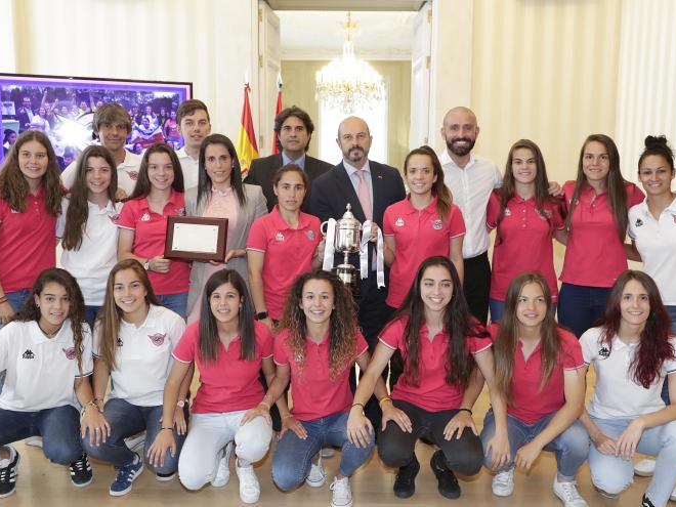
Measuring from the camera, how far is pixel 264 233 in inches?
122

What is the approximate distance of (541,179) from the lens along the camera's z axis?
3.15 meters

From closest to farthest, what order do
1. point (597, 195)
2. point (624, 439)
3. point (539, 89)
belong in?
point (624, 439)
point (597, 195)
point (539, 89)

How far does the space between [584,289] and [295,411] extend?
4.93 feet

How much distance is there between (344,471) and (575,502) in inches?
38.0

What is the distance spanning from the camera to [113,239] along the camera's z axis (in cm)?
317

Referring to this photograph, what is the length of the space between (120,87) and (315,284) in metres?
3.33

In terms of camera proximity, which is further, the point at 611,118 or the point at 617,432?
the point at 611,118

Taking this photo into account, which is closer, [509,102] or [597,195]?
[597,195]

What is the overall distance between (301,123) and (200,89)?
2.41 m

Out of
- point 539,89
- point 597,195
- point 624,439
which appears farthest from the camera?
point 539,89

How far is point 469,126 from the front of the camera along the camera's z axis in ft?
11.0

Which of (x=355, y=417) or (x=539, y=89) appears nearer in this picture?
(x=355, y=417)

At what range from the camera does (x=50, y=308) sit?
272 centimetres

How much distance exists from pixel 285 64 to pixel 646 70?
725 cm

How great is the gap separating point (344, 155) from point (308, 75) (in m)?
8.37

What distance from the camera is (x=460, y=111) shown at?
3.32 m

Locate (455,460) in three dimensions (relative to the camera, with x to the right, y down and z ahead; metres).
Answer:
(0.49, 0.86, 2.64)

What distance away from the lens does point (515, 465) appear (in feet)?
8.81

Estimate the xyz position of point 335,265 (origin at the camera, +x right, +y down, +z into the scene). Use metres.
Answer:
(-0.01, 0.06, 3.14)

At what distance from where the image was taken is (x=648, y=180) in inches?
114

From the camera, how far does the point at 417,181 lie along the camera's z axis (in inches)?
118

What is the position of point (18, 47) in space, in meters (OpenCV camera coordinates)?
(-2.83, -1.82, 5.63)
